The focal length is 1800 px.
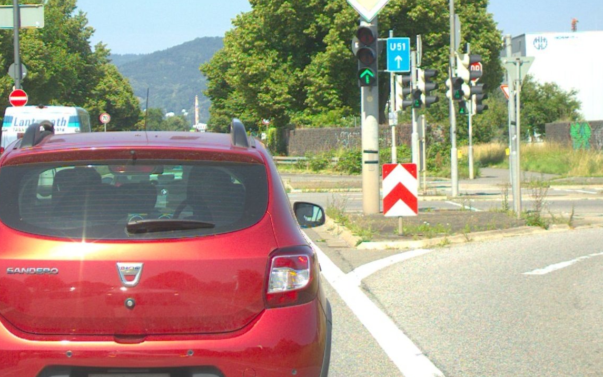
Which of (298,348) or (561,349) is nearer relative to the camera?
(298,348)

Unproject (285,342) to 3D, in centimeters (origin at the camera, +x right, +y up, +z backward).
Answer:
(-7, -62, -736)

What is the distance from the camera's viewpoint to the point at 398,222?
30375 mm

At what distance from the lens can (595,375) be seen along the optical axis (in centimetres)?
1180

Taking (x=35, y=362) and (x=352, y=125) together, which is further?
(x=352, y=125)

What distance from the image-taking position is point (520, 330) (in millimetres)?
14519

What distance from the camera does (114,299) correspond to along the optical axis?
7.25 m

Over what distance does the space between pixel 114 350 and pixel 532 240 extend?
19462mm

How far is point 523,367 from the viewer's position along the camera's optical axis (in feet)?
39.7

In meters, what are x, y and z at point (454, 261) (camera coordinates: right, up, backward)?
(1.88, -0.89, -22.30)

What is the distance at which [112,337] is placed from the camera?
727cm

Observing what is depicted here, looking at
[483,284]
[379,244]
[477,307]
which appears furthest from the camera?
[379,244]

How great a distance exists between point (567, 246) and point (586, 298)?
771cm

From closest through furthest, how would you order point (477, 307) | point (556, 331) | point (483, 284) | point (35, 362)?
1. point (35, 362)
2. point (556, 331)
3. point (477, 307)
4. point (483, 284)

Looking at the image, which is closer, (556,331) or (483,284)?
(556,331)

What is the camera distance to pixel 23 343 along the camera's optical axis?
7282mm

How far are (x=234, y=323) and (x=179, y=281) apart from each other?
289 millimetres

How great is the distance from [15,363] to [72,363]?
24 centimetres

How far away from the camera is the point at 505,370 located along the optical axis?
11.9 meters

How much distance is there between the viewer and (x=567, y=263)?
22067 mm

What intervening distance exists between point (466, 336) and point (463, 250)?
10.2 meters

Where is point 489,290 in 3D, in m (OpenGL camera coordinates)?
(1.88, -1.02, -18.21)

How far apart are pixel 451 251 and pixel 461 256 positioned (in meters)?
0.65
